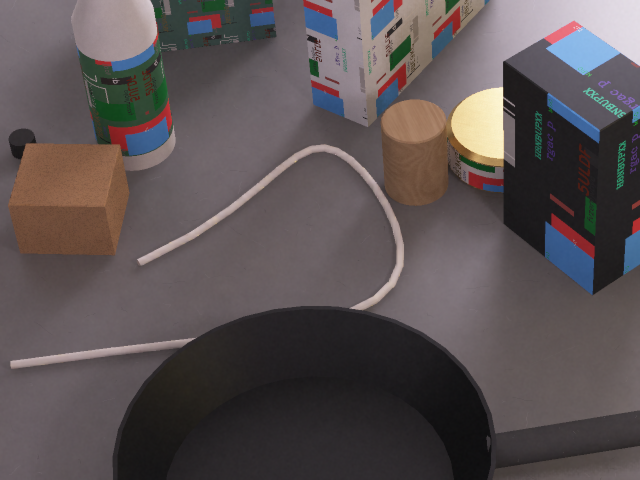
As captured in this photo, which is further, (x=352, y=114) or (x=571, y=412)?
(x=352, y=114)

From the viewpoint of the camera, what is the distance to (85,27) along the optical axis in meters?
1.383

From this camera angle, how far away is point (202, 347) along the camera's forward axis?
128.7 centimetres

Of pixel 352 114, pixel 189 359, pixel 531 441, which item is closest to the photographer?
pixel 531 441

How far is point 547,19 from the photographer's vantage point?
156.0cm

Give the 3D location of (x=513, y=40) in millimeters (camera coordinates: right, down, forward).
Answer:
(153, -158, 1545)

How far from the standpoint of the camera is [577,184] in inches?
50.89

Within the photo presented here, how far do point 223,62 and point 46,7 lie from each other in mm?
171

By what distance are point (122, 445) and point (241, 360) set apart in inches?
4.39

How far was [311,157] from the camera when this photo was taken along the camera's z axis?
4.813 feet

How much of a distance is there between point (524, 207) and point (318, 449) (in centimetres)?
23.6

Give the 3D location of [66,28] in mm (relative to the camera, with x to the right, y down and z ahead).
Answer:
(-207, -173, 1595)

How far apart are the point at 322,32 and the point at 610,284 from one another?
286 mm

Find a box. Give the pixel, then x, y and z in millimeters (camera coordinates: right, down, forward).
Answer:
[574, 154], at (167, -56, 1277)

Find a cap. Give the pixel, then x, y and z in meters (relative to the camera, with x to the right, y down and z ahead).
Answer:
(20,141), at (-0.227, -0.075, 1.481)

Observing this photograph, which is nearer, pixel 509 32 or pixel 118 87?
pixel 118 87

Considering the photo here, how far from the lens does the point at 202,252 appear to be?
1.405 metres

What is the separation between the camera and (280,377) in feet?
4.298

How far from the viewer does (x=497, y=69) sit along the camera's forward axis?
152.2cm
